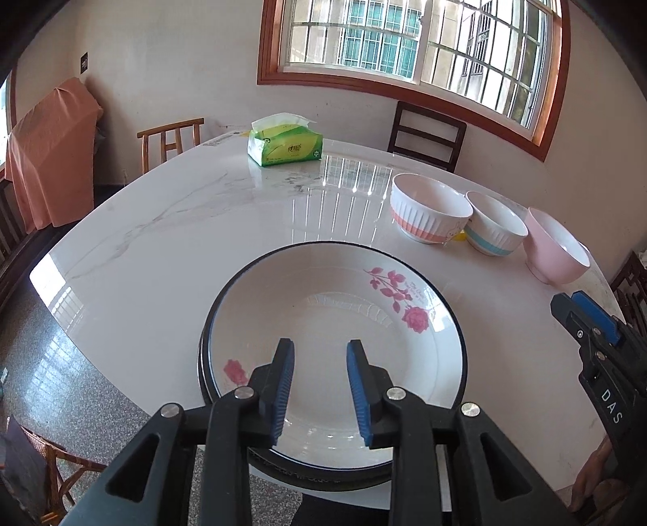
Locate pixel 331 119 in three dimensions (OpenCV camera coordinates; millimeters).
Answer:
(62, -776, 1025)

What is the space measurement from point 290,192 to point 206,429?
14.10 inches

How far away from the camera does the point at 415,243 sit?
0.309 metres

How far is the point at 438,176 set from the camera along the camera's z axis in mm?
530

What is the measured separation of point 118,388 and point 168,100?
1701 mm

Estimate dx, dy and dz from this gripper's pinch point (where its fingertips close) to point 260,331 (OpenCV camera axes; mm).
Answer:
(-42, 3, 44)

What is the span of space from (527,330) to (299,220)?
0.329 m

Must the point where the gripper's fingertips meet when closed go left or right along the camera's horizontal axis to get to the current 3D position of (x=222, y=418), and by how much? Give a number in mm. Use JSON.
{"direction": "left", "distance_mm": 29}

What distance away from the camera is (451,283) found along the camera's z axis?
0.263 m

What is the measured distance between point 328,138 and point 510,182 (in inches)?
38.84

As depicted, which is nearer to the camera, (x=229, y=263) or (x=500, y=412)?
(x=500, y=412)

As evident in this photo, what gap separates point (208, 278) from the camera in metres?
0.235

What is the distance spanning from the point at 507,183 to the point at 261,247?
1341 millimetres

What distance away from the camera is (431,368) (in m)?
0.160

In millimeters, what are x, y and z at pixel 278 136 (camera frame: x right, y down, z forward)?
(-79, -276, 419)

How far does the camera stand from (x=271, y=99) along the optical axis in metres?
1.001

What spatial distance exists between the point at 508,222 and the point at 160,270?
501 millimetres

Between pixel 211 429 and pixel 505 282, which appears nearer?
pixel 211 429

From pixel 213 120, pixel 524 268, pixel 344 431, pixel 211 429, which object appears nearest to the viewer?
pixel 211 429

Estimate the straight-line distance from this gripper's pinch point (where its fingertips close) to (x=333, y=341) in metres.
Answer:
0.057

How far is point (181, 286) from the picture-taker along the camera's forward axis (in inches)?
8.83

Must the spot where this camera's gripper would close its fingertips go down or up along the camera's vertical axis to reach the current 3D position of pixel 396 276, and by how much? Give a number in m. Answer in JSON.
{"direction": "up", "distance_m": 0.037}

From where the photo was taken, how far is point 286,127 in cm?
42.8

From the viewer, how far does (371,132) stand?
3.351 feet

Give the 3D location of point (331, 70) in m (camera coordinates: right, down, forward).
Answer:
(0.063, -1.042, 0.909)

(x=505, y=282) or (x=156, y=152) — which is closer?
(x=505, y=282)

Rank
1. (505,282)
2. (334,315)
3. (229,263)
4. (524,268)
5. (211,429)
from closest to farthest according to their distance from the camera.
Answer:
(211,429)
(334,315)
(229,263)
(505,282)
(524,268)
